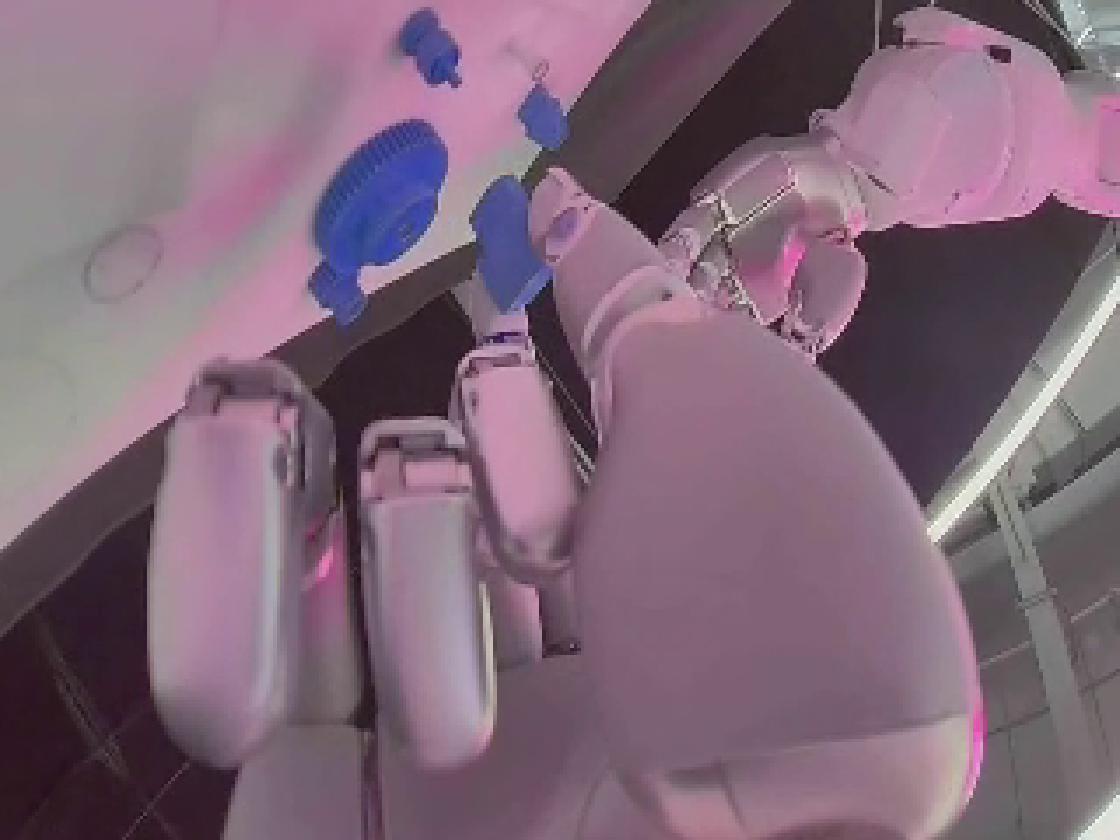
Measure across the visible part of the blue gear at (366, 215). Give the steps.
Physical size ≈ 5.8 cm
Endpoints: (323, 259), (439, 143)
Apparent size = √((439 − 323)² + (259 − 143)²) = 164 px
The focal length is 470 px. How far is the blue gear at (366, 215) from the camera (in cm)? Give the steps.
Distance = focal length × physical size / apparent size = 470 × 5.8 / 164 = 16.6 cm
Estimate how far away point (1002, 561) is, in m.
2.06
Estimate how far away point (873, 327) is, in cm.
112.4
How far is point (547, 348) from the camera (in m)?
1.07
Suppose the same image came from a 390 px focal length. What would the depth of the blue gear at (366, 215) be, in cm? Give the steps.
Distance = focal length × physical size / apparent size = 390 × 5.8 / 164 = 13.8 cm
